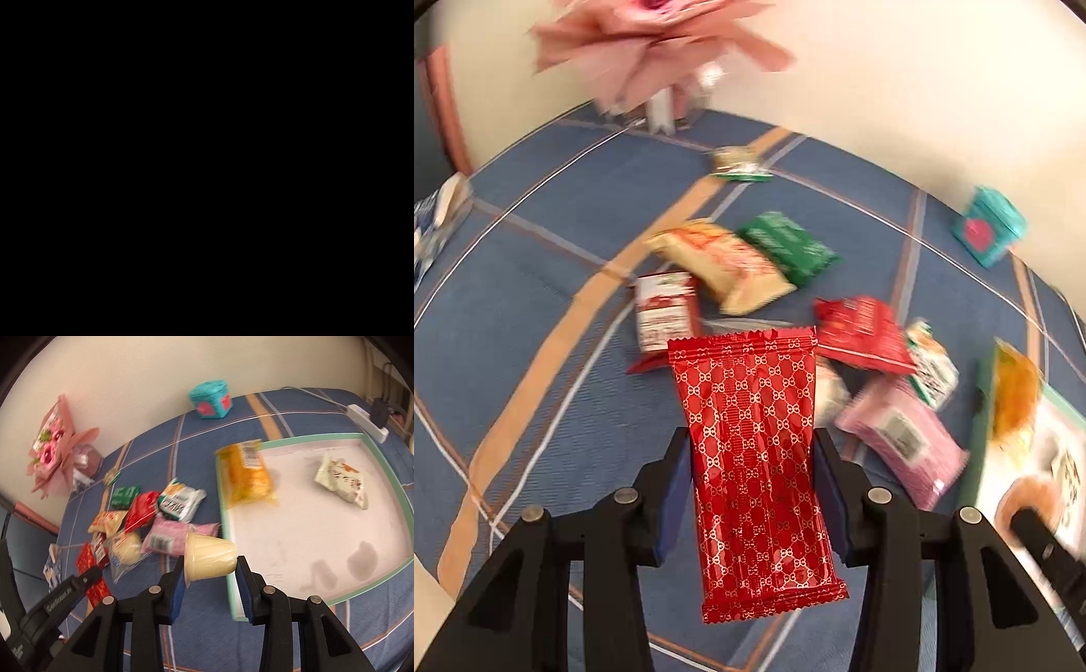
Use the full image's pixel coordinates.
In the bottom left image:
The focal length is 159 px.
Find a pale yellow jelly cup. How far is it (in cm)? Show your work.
Position in the image: (211, 558)
Opposite edges: (184, 559), (237, 560)
Size in the image = √((237 - 184)² + (560 - 559)²) = 53 px
Physical size ≈ 3.7 cm
Depth = focal length · physical size / size in the image = 159 · 3.7 / 53 = 11.1 cm
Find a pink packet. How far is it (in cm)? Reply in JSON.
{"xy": [165, 540], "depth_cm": 19.7}
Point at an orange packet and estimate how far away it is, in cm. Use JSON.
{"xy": [246, 475], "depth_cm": 18.1}
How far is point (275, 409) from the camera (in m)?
0.280
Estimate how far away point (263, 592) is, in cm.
7.3
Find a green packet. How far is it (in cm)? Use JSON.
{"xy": [125, 497], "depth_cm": 29.1}
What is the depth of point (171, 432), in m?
0.375
